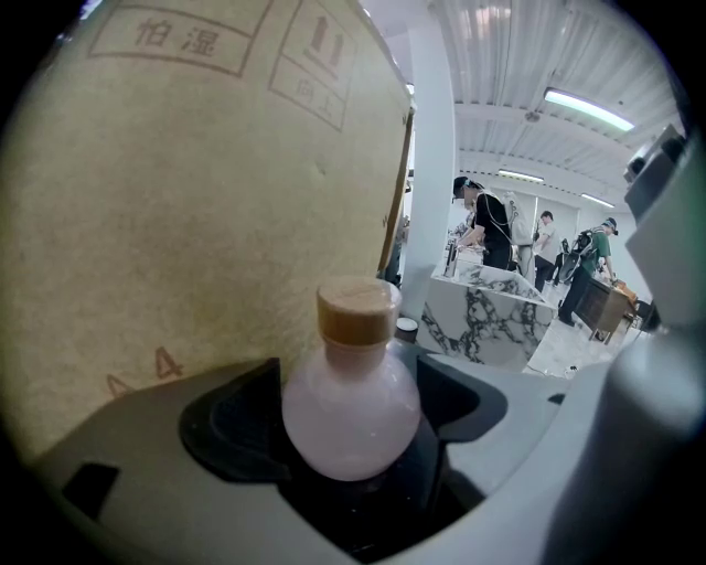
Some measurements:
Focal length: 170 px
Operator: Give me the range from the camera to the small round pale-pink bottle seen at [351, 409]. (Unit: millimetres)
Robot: 65 millimetres
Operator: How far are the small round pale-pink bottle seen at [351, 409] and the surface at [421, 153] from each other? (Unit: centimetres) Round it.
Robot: 123 centimetres
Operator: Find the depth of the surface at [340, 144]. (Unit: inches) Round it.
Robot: 3 inches
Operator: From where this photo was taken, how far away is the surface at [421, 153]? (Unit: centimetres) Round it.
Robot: 85 centimetres
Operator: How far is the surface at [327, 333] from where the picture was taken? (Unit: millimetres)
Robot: 66 millimetres
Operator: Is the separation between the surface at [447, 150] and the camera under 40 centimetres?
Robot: no
